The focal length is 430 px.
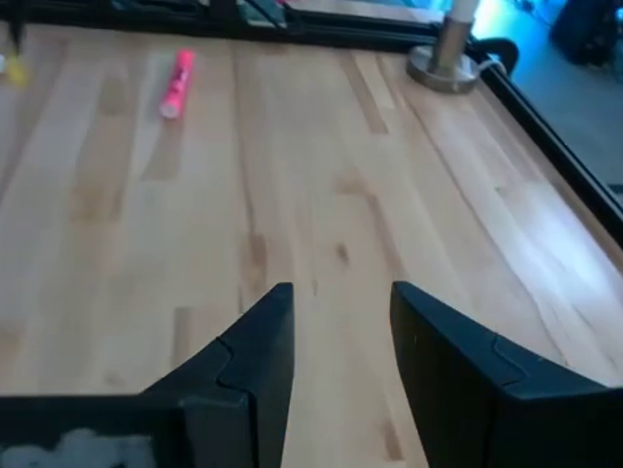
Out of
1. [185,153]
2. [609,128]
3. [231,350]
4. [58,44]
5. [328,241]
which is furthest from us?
[609,128]

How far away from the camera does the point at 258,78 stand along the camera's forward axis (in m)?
0.508

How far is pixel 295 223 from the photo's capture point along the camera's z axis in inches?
14.07

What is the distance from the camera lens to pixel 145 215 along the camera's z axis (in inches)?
13.23

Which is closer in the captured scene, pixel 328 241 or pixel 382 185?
pixel 328 241

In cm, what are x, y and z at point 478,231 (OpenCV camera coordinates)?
(15.2, -0.2, 38.9)

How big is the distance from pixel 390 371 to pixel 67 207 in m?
0.268

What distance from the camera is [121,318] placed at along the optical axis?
275mm

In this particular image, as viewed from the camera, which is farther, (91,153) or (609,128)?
(609,128)

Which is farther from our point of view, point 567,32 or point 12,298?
point 567,32

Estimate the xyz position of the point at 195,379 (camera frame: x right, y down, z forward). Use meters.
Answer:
(-0.016, 0.020, 0.060)

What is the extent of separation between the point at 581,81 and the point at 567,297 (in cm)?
322.7

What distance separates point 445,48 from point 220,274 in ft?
1.437

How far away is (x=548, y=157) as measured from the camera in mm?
492

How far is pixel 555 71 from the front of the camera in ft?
9.657

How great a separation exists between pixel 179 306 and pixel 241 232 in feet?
0.262

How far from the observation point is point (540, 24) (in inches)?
140.28

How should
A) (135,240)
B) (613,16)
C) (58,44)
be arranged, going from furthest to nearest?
(613,16) > (58,44) > (135,240)

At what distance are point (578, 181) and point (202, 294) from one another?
40.4 centimetres

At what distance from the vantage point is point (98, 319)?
0.272 meters

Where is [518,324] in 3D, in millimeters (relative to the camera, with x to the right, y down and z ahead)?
(157, 69, 324)

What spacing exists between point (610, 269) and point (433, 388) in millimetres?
388

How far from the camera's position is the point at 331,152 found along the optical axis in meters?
0.432
